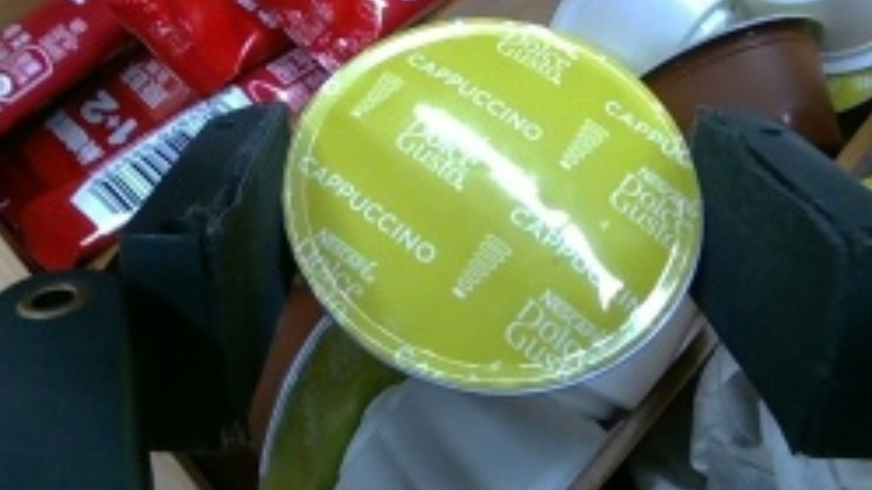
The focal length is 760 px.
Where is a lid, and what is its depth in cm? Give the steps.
Location: (492, 194)
Edge pixels: (285, 206), (698, 206)
Span in pixels = 698 − 285 = 413 px
Real span ≈ 4.6 cm
Distance = focal length × real span / span in pixels = 760 × 4.6 / 413 = 8.5 cm
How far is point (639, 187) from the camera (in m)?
0.084
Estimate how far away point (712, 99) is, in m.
0.155
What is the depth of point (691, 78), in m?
0.157
